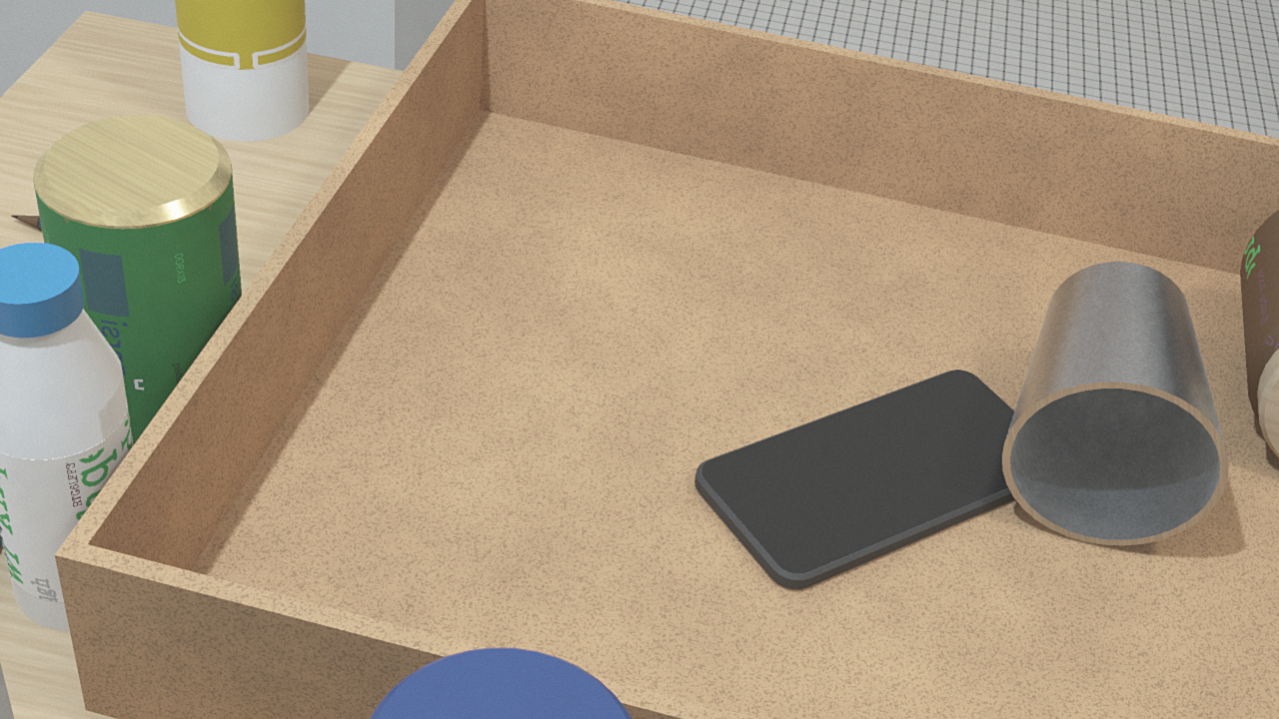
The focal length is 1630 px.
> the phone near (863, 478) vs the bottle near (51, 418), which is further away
The farther one is the phone.
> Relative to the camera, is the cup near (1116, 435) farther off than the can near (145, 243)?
yes
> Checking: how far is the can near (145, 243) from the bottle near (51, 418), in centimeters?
They're about 7.7 centimetres apart.
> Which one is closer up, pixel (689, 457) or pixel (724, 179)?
Pixel (689, 457) is closest.
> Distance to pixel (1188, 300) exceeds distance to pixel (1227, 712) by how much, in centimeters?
I'd say 18.6 centimetres.
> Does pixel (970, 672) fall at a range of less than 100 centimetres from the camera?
yes
